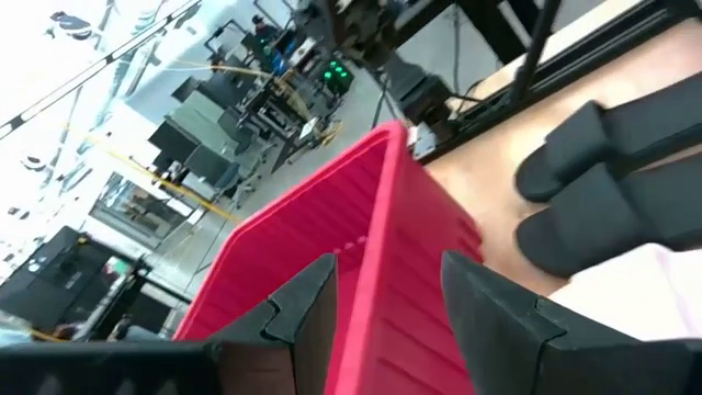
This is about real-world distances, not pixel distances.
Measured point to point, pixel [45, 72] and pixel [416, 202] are 5050mm apart.
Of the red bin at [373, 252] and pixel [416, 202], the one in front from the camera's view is the red bin at [373, 252].
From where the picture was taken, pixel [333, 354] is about 555mm away.
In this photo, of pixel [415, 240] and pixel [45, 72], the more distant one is pixel [45, 72].
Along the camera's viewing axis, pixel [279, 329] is 61mm out.
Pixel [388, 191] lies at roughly 331mm from the camera.
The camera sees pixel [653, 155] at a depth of 357mm.
